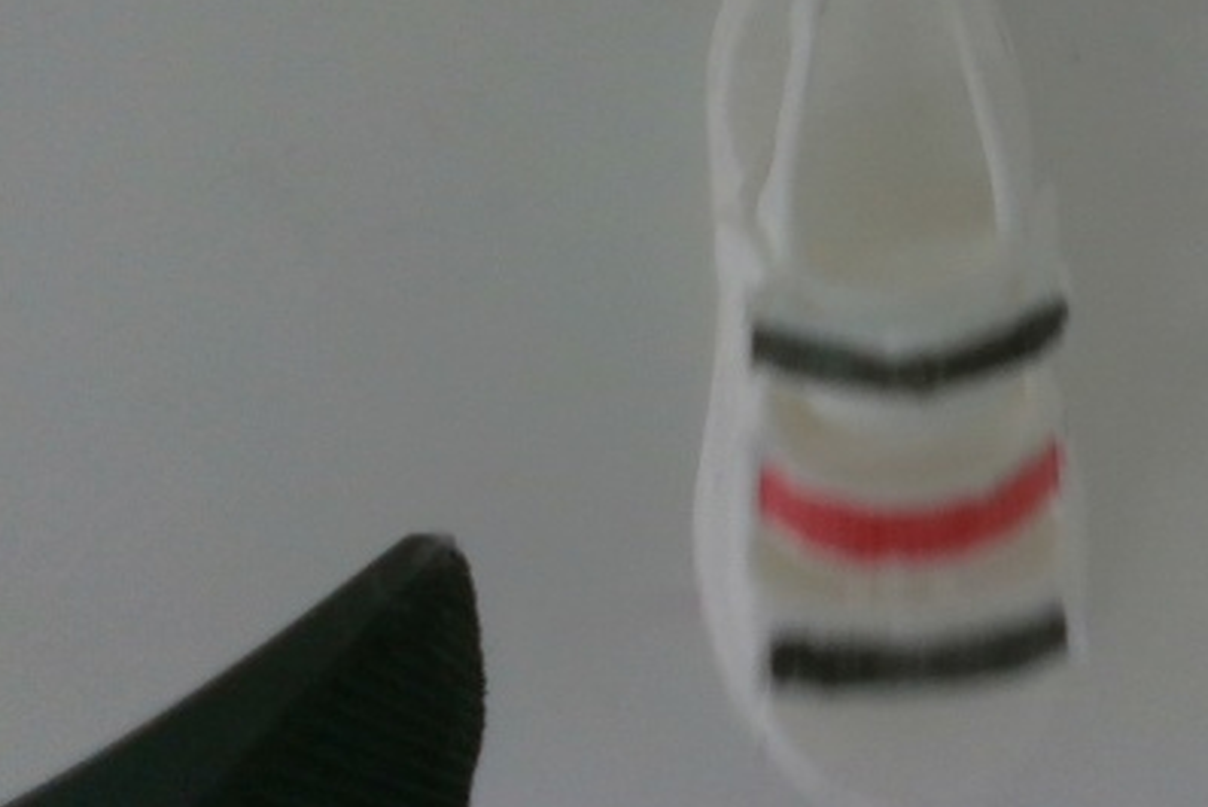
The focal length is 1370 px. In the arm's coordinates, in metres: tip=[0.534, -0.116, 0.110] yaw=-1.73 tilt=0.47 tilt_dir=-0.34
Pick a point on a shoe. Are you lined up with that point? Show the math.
Shoe: pixel (890, 510)
Where the gripper would land: (830, 574)
Gap right in the picture ≈ 0.008 m
Gap up in the picture ≈ 0.008 m
Picture right, in the arm's axes = (cos(yaw), sin(yaw)) = (cos(-1.73), sin(-1.73)) = (-0.159, -0.987)
Picture up, in the arm's axes = (-sin(yaw), cos(yaw)) = (0.987, -0.159)
Move = gap right · picture right + gap up · picture up = 0.008 · (-0.159, -0.987) + 0.008 · (0.987, -0.159) = (0.007, -0.009) m
Goal = tip + move = (0.534, -0.116) + (0.007, -0.009) = (0.541, -0.125) m
Length of the move = √(0.007² + (-0.009)²) = 0.011 m
Lined up (within 0.02 m)? 0.011 < 0.02, so yes
